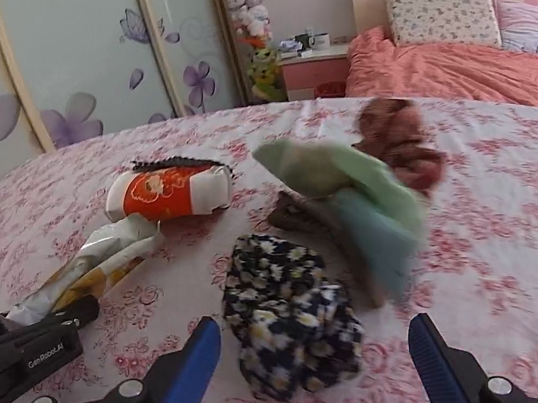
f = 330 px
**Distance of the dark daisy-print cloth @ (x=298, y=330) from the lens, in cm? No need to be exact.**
13 cm.

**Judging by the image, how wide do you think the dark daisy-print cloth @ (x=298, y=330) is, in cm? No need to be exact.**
5 cm.

